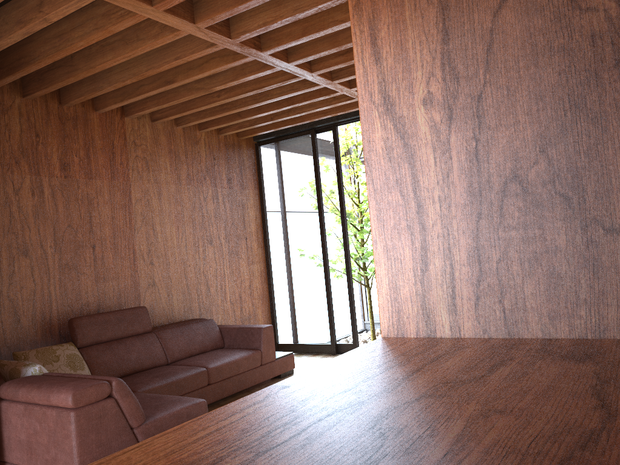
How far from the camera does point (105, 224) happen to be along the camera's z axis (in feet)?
13.6

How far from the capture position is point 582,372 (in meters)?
0.53

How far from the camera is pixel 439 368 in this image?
60 centimetres

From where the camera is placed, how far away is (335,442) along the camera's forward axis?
15.8 inches

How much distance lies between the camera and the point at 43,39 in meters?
3.07

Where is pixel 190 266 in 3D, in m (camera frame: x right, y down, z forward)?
(-1.16, 0.28, 4.86)

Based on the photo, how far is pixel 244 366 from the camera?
163 inches

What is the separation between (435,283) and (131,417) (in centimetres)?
221

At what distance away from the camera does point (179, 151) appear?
4875mm

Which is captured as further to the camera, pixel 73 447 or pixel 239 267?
pixel 239 267

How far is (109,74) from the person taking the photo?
143 inches

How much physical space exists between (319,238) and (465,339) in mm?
4672

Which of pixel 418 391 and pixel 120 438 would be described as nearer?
pixel 418 391

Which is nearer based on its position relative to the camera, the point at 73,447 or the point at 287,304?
the point at 73,447

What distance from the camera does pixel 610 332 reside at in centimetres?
67

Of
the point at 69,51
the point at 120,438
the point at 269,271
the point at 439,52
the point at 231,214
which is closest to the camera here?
the point at 439,52

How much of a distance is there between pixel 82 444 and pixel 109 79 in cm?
238

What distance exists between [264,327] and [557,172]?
3.89 metres

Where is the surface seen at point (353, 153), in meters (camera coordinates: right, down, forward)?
(0.39, -0.94, 6.15)

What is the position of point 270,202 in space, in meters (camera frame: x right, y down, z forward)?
(-0.52, -0.35, 5.74)

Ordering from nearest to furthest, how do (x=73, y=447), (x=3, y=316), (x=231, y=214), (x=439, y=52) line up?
1. (x=439, y=52)
2. (x=73, y=447)
3. (x=3, y=316)
4. (x=231, y=214)

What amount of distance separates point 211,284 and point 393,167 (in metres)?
4.42

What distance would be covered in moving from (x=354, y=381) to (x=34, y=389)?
239 cm
